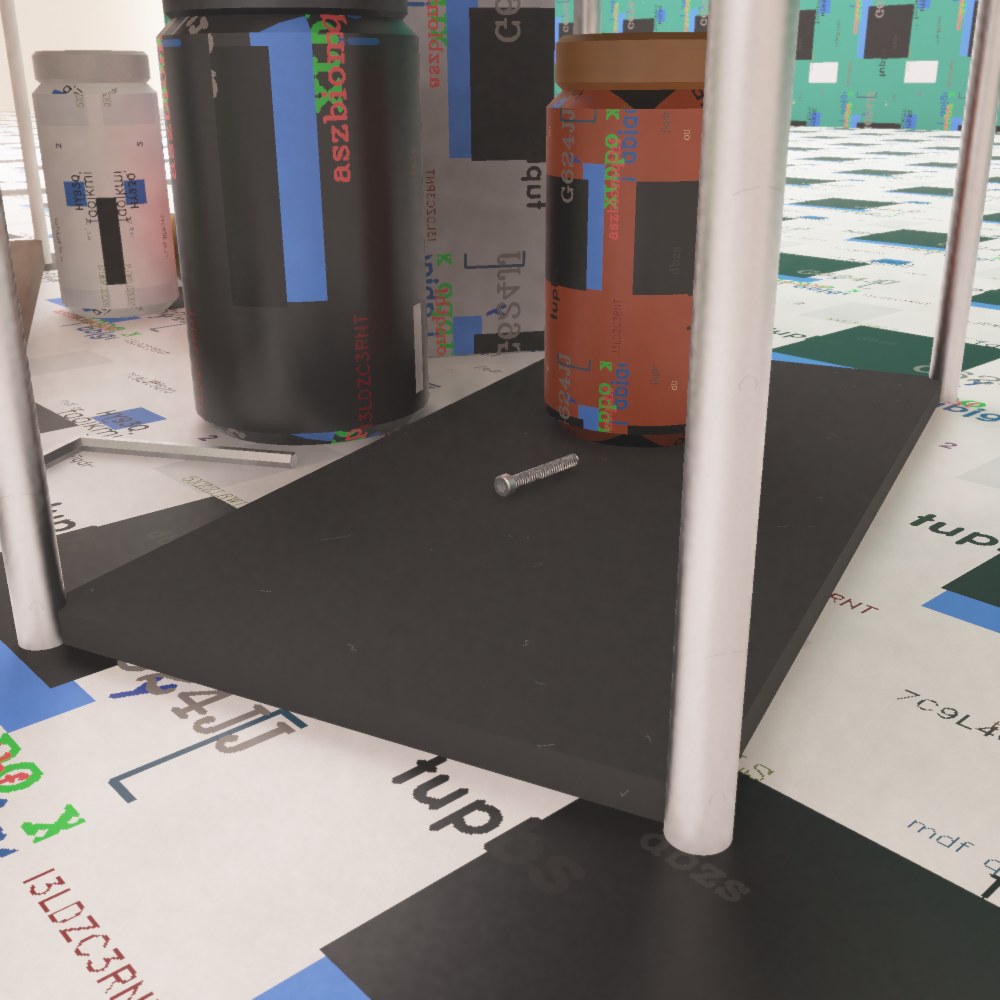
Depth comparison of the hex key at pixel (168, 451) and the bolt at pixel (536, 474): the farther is the hex key.
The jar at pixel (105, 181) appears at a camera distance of 56.3 cm.
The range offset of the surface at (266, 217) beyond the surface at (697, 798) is 17.4 cm.
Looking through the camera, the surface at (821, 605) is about 26.1 cm away.
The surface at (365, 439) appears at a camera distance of 39.0 cm.
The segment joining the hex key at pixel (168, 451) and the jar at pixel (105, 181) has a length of 25.7 cm.
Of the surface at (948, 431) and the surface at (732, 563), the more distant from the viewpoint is the surface at (948, 431).
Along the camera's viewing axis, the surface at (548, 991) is 15.4 cm out.
